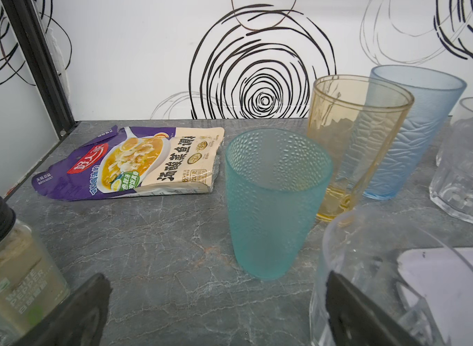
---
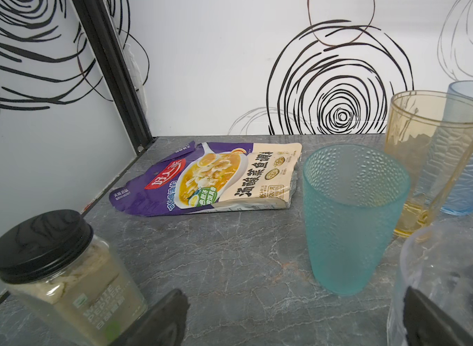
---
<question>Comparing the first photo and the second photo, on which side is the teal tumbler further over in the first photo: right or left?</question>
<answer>left</answer>
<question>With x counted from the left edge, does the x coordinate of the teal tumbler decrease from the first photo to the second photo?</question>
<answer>no</answer>
